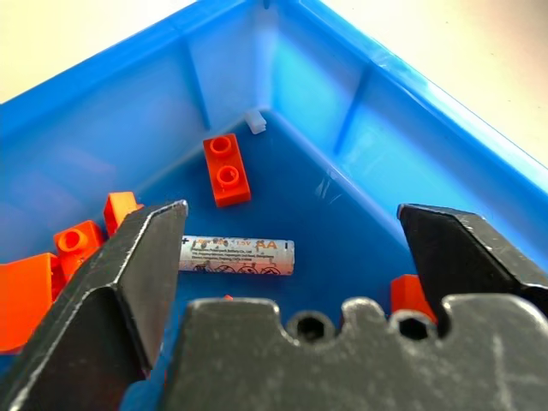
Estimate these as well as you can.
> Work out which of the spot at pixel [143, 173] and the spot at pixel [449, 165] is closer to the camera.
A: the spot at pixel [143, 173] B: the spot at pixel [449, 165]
B: the spot at pixel [449, 165]
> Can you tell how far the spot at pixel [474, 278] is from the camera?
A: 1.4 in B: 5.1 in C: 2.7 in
C: 2.7 in
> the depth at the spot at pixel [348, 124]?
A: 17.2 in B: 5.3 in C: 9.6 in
B: 5.3 in
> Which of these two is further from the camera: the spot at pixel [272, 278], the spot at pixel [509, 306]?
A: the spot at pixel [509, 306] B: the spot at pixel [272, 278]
B: the spot at pixel [272, 278]
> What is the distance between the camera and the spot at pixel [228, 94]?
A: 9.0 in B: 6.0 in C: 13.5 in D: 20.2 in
B: 6.0 in
